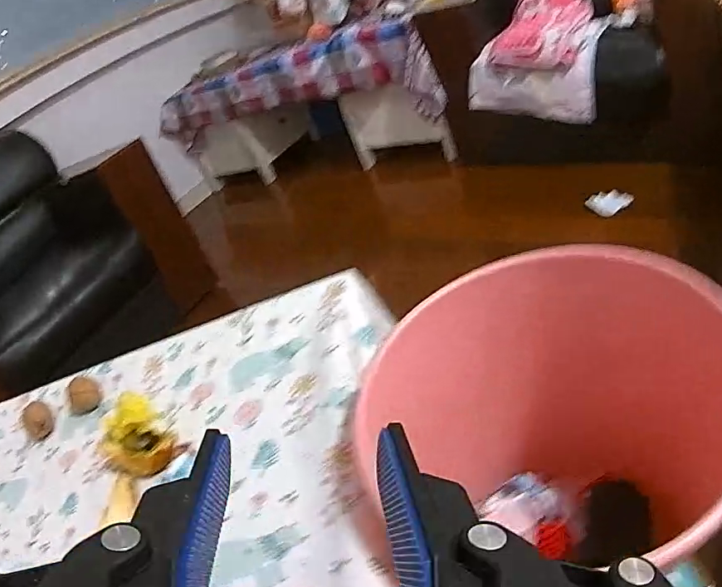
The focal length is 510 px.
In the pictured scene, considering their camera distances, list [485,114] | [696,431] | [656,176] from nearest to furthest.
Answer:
[696,431], [656,176], [485,114]

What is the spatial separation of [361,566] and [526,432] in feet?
0.684

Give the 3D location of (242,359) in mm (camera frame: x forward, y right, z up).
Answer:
(409, -96, -54)

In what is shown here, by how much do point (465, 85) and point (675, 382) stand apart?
4.512 ft

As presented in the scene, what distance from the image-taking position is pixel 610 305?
315 mm

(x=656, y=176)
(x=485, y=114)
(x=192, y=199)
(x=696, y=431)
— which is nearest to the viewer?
(x=696, y=431)

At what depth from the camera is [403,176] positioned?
71.08 inches

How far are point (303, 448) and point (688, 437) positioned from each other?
259mm

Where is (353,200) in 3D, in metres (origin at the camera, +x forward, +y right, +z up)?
(1.789, -0.022, 0.327)

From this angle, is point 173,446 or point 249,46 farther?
point 249,46

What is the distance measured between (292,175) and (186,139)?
0.553 meters

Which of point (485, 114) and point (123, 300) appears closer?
point (123, 300)

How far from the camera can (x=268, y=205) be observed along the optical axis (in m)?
2.042

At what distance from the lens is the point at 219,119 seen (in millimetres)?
2059

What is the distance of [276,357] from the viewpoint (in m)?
0.396

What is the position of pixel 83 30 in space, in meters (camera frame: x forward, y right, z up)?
(1.747, -1.151, 1.151)

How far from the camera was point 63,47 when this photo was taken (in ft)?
5.479

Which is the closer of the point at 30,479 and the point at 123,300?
the point at 30,479

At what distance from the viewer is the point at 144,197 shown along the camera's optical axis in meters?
1.324

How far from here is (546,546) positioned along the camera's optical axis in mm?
324

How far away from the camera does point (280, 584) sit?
23.8cm

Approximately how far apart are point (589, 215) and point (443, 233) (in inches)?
16.35

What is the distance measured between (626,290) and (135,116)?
223.6 cm
